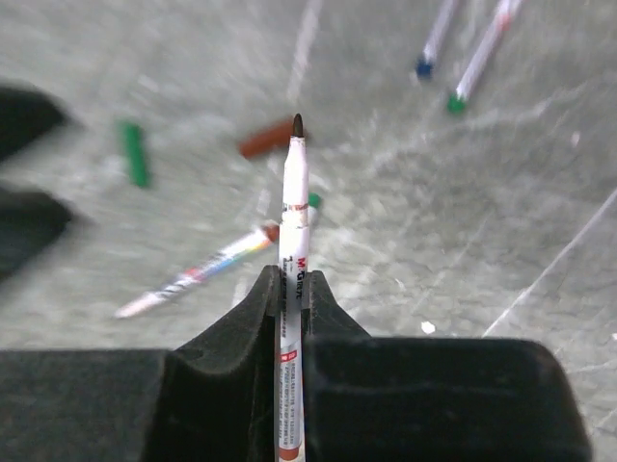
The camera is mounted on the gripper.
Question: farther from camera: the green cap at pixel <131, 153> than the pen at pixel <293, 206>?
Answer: yes

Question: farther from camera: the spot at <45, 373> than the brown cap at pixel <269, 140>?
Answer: no

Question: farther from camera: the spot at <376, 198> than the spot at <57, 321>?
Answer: no

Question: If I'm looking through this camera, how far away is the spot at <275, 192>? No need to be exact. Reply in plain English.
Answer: The camera is 26 cm from the spot at <275, 192>.

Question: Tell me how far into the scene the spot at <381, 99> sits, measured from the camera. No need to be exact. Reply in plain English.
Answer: Looks like 24 cm.

